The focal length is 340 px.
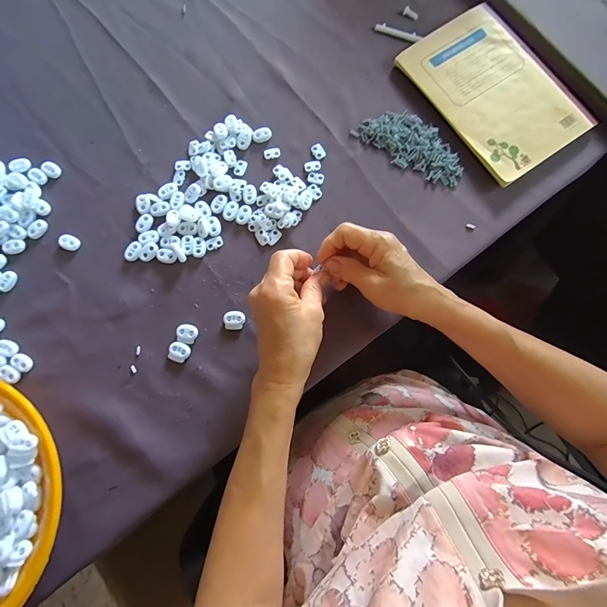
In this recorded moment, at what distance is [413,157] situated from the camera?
0.397 m

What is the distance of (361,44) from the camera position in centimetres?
43.2

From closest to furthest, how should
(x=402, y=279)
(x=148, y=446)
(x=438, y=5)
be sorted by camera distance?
(x=402, y=279), (x=148, y=446), (x=438, y=5)

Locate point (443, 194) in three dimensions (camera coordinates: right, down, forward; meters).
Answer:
(0.163, -0.127, 0.392)

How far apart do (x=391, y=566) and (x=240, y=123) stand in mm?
442

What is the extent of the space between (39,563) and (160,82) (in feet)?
1.699

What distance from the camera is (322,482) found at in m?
0.306

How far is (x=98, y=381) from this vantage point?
0.348 m

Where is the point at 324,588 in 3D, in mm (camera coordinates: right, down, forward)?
(14, 189, 222)

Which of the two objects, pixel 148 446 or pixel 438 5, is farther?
pixel 438 5

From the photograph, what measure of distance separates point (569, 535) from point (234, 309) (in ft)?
1.015

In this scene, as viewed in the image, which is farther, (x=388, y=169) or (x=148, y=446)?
(x=388, y=169)

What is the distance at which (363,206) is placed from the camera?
15.21 inches

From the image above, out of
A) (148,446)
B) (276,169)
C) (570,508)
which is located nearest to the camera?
(570,508)

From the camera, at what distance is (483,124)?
0.392 meters

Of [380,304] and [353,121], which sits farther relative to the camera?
[353,121]

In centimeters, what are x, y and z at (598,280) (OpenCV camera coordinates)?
(51.3, -4.0, 58.5)

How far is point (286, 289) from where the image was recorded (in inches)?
10.90

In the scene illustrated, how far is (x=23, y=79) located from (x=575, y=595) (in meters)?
0.679

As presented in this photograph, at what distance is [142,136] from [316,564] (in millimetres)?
483

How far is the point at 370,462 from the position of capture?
10.65 inches

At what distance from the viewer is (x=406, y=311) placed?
305mm

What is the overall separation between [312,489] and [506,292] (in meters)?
0.887
